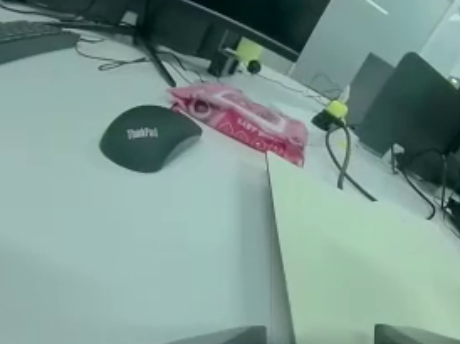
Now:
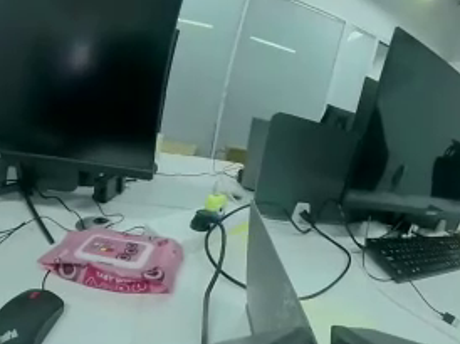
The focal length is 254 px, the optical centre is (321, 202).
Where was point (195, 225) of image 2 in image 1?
[317, 122]
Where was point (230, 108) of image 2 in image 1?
[312, 46]
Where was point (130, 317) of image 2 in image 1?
[267, 171]
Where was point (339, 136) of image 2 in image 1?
[455, 100]
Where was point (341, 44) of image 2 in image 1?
[441, 21]
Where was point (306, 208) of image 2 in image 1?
[401, 152]
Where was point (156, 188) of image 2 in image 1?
[261, 86]
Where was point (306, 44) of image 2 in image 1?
[407, 10]
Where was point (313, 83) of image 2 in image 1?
[401, 50]
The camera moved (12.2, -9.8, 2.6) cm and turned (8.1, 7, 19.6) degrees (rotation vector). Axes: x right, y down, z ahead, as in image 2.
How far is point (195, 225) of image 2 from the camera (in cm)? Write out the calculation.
Same point in image 1: (317, 122)
Lens distortion: too large to triangulate
Estimated depth: about 41.1 cm
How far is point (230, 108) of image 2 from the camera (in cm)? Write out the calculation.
Same point in image 1: (312, 46)
Lens distortion: too large to triangulate
Estimated depth: about 275.8 cm
